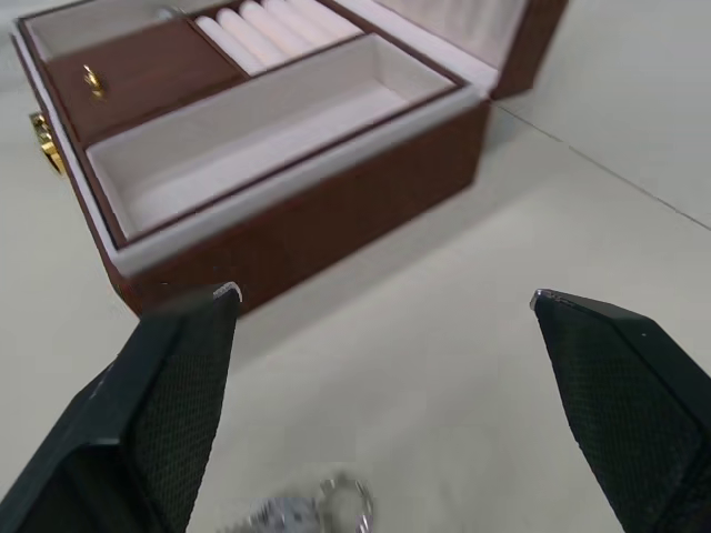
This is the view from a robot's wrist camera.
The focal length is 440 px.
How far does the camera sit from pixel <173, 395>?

6.4 cm

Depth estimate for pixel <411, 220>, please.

22.6 cm

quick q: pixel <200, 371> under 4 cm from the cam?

No

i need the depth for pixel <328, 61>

21.4 cm

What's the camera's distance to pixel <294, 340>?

18.9 cm

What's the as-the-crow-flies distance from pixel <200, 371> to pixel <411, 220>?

16.6 cm

